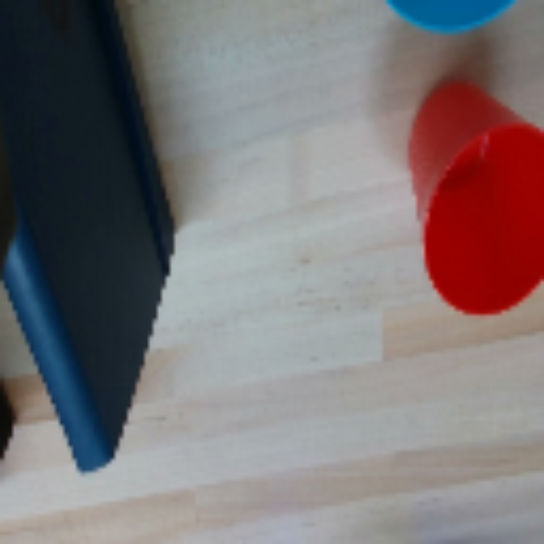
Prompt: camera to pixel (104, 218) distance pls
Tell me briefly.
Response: I'd estimate 10 inches.

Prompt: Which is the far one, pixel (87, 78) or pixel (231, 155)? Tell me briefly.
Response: Pixel (231, 155) is farther.

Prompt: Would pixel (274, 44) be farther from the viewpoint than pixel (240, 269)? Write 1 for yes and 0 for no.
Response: 0

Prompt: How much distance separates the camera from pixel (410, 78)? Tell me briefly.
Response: It's roughly 13 inches from the lens.

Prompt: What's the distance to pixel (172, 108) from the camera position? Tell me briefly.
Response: Depth: 13 inches.

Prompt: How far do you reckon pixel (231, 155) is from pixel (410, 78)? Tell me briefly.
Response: ~5 inches

